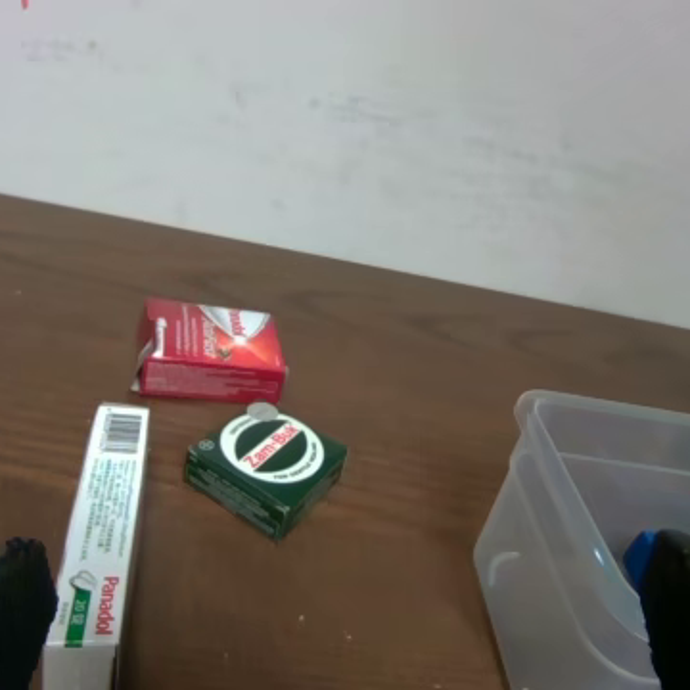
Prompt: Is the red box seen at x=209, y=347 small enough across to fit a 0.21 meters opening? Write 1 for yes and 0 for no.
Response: 1

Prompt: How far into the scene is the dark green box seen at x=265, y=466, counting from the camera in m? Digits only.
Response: 0.319

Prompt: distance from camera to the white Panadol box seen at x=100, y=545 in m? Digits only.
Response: 0.226

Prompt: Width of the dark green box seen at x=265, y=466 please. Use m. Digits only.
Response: 0.064

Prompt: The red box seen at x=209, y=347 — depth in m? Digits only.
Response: 0.385

